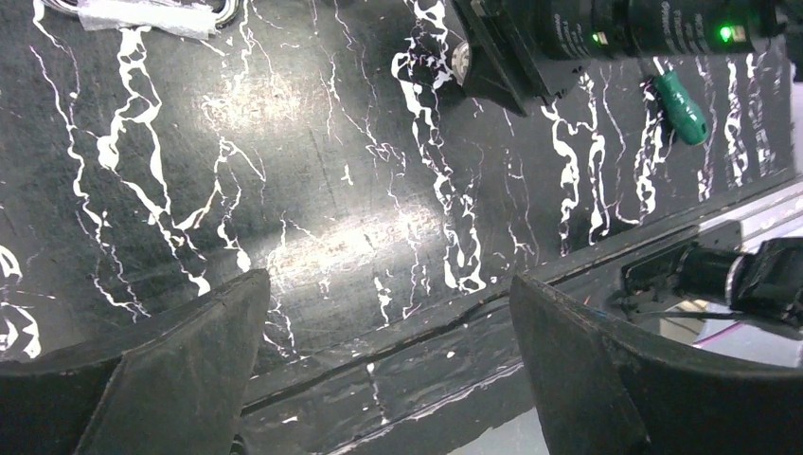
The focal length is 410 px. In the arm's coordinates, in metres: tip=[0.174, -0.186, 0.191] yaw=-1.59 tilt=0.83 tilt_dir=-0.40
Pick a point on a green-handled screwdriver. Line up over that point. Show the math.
Green-handled screwdriver: pixel (684, 113)
Spot straight below the gripper: (301, 228)
Offset right in the image: about 0.393 m
Offset up in the image: about 0.109 m
Image right, in the arm's axes = (cos(yaw), sin(yaw)) = (cos(-1.59), sin(-1.59)) = (-0.019, -1.000)
Image up, in the arm's axes = (-sin(yaw), cos(yaw)) = (1.000, -0.019)
Move = offset right * image right + offset up * image up = 0.393 * (-0.019, -1.000) + 0.109 * (1.000, -0.019) = (0.102, -0.395) m
New position = tip + move = (0.174, -0.186) + (0.102, -0.395) = (0.276, -0.581) m
Length of the move = sqrt(0.102^2 + (-0.395)^2) = 0.408 m
Lined up already (within 0.02 m)? 0.408 >= 0.02, so no
